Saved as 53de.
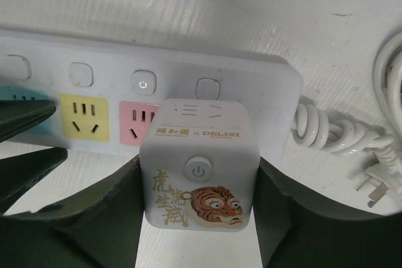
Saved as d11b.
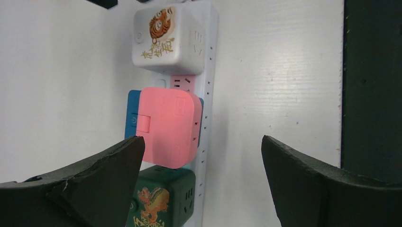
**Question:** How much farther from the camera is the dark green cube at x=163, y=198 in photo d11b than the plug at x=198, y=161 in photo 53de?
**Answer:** 3.0 inches

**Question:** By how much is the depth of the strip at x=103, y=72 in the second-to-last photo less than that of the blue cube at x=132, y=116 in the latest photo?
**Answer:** 1.9 inches

